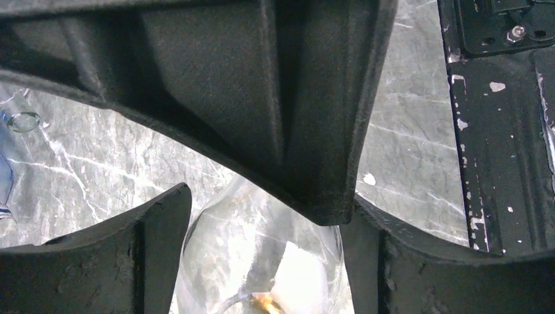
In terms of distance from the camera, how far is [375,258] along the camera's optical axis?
0.294ft

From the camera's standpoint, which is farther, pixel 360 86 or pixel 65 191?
pixel 65 191

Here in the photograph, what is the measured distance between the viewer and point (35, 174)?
0.338 m

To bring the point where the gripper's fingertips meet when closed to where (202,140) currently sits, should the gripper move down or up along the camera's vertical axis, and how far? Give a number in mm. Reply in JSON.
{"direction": "up", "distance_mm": 22}

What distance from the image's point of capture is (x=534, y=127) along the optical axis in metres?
0.222

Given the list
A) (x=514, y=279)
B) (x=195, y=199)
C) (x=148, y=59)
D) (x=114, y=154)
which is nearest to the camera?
(x=514, y=279)

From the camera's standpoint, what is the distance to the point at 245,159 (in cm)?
8.2

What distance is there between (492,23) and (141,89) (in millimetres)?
290

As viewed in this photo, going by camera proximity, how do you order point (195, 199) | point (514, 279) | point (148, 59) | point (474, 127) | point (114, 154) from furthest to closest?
point (114, 154) → point (195, 199) → point (474, 127) → point (148, 59) → point (514, 279)

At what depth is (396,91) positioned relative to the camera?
252 mm

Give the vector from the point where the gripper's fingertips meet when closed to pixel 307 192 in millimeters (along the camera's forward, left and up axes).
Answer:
(-58, -16, 7)

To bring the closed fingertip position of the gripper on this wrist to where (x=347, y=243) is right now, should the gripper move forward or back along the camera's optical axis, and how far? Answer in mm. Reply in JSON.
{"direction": "back", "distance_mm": 24}

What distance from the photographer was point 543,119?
22.1 centimetres

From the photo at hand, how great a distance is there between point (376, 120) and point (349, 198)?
0.586ft

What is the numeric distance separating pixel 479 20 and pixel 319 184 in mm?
253

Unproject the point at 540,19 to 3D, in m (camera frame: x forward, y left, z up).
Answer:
(0.227, -0.214, 0.113)

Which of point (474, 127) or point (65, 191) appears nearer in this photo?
point (474, 127)

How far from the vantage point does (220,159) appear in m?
0.081

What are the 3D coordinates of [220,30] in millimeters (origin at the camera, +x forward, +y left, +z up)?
(60, 12, 27)

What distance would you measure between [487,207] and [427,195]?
0.045 meters

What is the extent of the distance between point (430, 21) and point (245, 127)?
26.0cm

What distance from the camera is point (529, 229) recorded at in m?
0.213

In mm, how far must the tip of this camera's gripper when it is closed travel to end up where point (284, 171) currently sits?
66

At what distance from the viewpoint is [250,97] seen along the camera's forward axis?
0.070 m

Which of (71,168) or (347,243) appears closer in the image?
(347,243)

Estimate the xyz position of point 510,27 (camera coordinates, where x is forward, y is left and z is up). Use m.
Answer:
(0.231, -0.193, 0.109)
